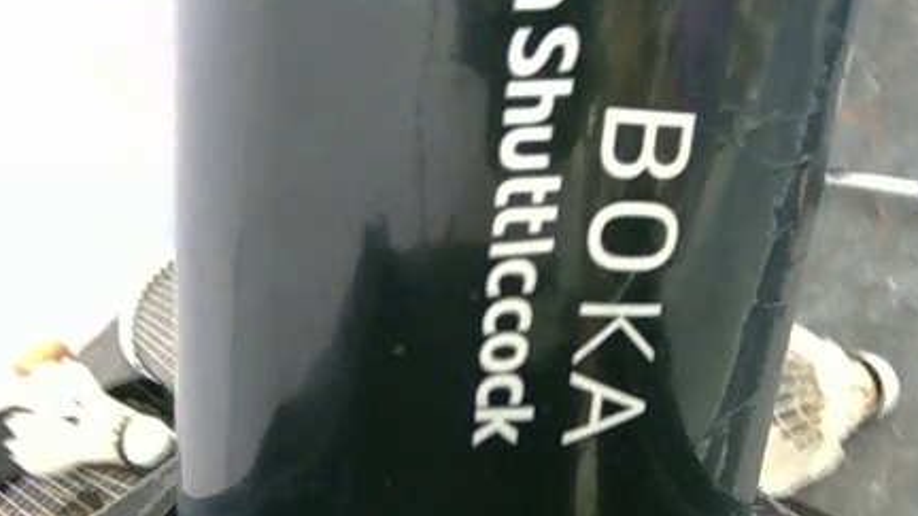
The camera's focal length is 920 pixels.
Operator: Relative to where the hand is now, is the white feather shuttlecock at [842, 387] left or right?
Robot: Right
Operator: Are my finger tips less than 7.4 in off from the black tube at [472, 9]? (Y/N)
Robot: Y
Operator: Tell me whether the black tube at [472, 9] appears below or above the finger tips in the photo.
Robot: Above
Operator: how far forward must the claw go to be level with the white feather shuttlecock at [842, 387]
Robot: 12.0 cm
